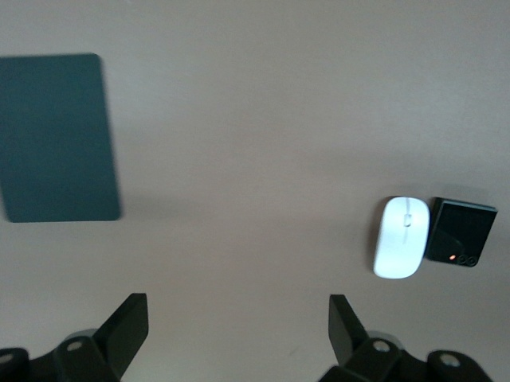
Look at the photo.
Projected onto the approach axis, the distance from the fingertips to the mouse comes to 9 inches.
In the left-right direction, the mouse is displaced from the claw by 8 inches right.
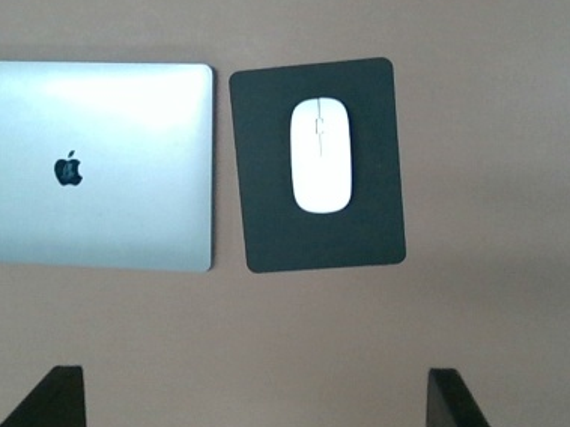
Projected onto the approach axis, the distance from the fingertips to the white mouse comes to 16 inches.
